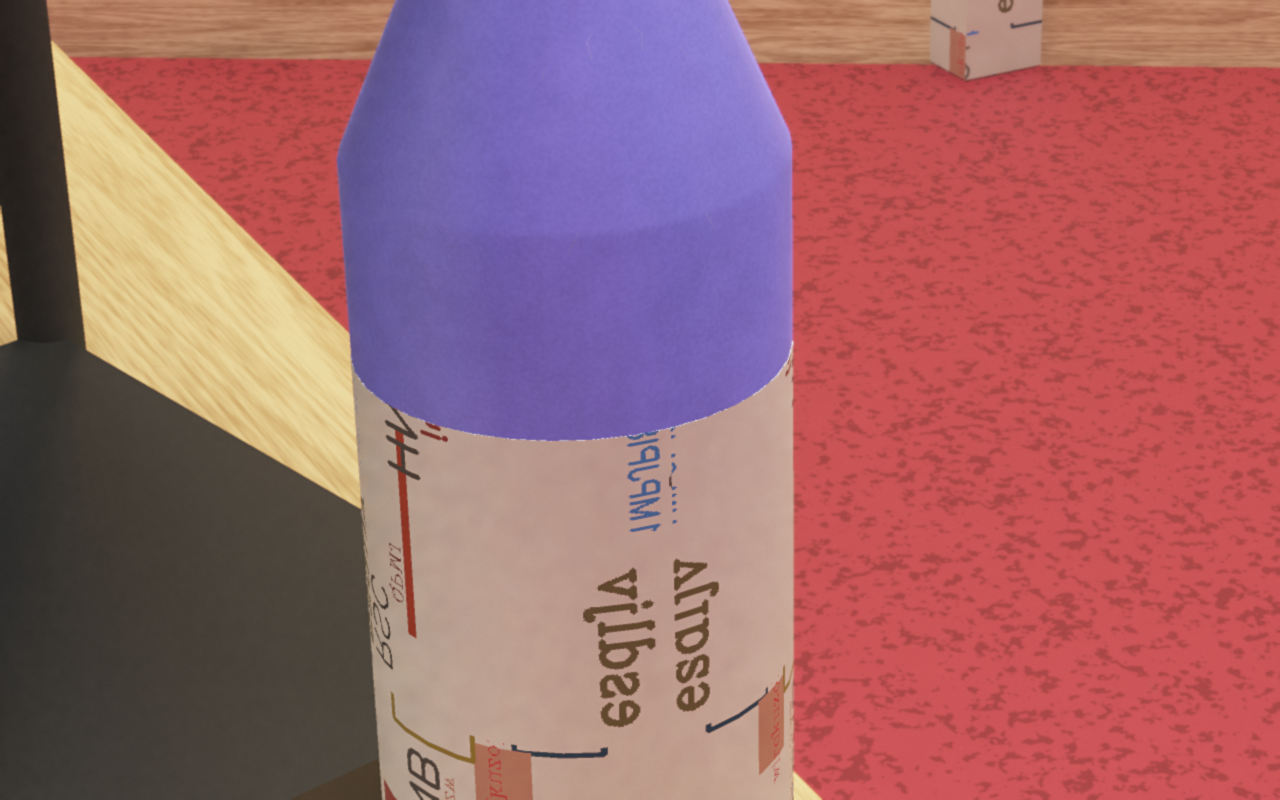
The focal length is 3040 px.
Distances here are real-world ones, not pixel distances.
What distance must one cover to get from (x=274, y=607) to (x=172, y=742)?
6.1 centimetres

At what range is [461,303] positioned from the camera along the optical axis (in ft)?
1.586

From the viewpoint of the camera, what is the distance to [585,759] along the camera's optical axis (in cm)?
51.7

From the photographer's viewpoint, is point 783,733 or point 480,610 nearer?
point 480,610

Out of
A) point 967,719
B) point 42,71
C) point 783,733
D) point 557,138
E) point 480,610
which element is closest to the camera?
point 557,138

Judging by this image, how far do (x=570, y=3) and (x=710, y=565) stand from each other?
0.099 m

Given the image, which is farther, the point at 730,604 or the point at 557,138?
the point at 730,604

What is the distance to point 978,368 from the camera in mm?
2398

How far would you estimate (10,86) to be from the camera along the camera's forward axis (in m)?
0.826

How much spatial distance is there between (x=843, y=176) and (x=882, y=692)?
0.889 m

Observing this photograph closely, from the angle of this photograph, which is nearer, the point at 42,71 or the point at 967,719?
the point at 42,71

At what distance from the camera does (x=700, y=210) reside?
0.481 m

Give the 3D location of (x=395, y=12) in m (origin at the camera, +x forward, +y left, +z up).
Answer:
(0.493, 0.040, 0.063)

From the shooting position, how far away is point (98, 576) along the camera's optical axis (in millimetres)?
738

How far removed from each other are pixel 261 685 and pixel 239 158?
2188 mm

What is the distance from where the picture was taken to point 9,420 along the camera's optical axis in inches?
32.13

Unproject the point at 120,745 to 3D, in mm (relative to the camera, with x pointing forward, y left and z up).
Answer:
(670, 114, -76)

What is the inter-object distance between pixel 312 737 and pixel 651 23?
0.809 ft

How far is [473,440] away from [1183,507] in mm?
1742

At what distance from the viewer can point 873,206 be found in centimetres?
270.0

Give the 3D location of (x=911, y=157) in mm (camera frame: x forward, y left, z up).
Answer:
(2803, -250, 223)

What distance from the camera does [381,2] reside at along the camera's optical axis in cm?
304.9

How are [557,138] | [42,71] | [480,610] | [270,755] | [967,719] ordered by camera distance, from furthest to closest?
1. [967,719]
2. [42,71]
3. [270,755]
4. [480,610]
5. [557,138]
